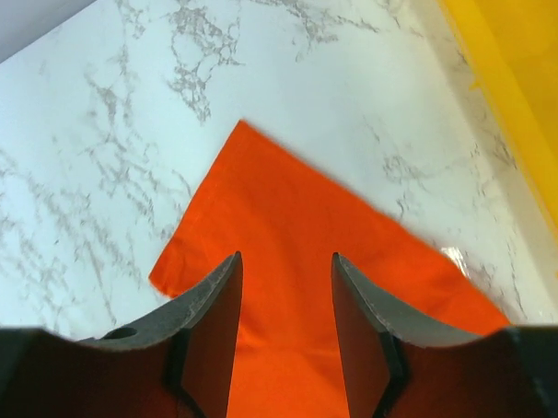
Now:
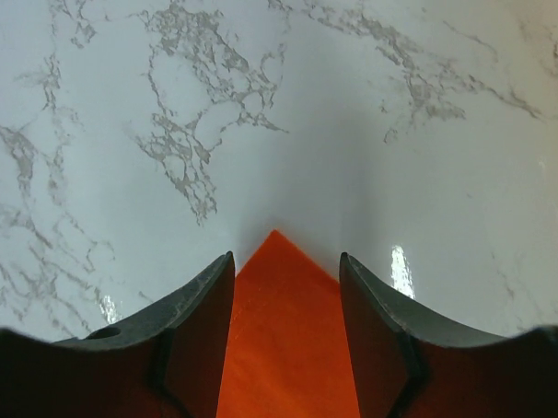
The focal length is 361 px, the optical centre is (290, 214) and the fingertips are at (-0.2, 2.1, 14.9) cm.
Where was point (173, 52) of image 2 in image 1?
[183, 32]
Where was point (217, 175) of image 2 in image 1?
[210, 95]
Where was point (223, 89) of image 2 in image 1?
[210, 47]
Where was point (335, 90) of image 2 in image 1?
[267, 37]
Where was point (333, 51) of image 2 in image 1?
[264, 16]
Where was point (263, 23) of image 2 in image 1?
[228, 8]
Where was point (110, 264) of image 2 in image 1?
[156, 156]
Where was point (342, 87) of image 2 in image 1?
[270, 35]
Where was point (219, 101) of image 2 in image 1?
[208, 54]
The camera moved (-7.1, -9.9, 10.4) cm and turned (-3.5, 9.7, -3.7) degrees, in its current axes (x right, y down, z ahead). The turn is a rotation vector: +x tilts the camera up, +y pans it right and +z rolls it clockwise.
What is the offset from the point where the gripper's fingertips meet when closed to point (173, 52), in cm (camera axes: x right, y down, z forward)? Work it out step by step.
In image 1: (183, 32)
Lens distortion: small
Corrected for the turn = (183, 32) rotated by (3.5, -9.7, 3.7) degrees = (121, -20)
Parallax in y = -20 - 52 = -72 px
Pixels from centre = -20 - 214 = -234 px
Depth = (focal length * move down - pixels from centre * move ahead) / parallax = (361 * (-9.9) - (-234) * 10.4) / (-72) = (-3573.9 - (-2433.6)) / (-72) = -1140.3 / (-72) = 15.8 cm
Right of the camera = (x - centre x) * depth / focal length = (173 - 290) * 15.8 / 361 = -5.1 cm
Down from the camera = (y - centre y) * depth / focal length = (52 - 214) * 15.8 / 361 = -7.1 cm
Offset = (right, down, depth) - fingertips = (-5.1, -7.1, 15.8) - (-0.2, 2.1, 14.9) = (-4.9, -9.2, 0.9) cm
Between the fingers? no
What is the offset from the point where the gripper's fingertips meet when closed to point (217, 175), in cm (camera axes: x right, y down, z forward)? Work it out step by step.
In image 1: (210, 95)
Lens distortion: small
Corrected for the turn = (210, 95) rotated by (3.5, -9.7, 3.7) degrees = (149, 55)
Parallax in y = 55 - 175 = -120 px
Pixels from centre = 55 - 214 = -159 px
Depth = (focal length * move down - pixels from centre * move ahead) / parallax = (361 * (-9.9) - (-159) * 10.4) / (-120) = (-3573.9 - (-1653.6)) / (-120) = -1920.3 / (-120) = 16.0 cm
Right of the camera = (x - centre x) * depth / focal length = (217 - 290) * 16.0 / 361 = -3.2 cm
Down from the camera = (y - centre y) * depth / focal length = (175 - 214) * 16.0 / 361 = -1.7 cm
Offset = (right, down, depth) - fingertips = (-3.2, -1.7, 16.0) - (-0.2, 2.1, 14.9) = (-3.0, -3.8, 1.1) cm
Between the fingers? no
